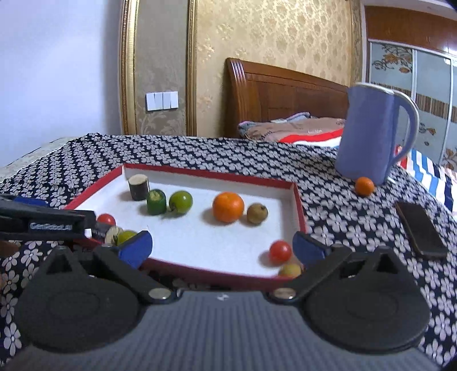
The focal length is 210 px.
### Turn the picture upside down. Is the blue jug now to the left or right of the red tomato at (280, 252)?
left

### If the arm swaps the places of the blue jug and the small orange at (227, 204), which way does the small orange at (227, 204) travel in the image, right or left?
right

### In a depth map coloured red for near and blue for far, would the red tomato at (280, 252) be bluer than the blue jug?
no

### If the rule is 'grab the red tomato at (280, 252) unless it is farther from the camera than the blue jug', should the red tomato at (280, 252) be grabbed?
yes

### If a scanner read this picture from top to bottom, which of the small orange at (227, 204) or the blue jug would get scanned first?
the blue jug

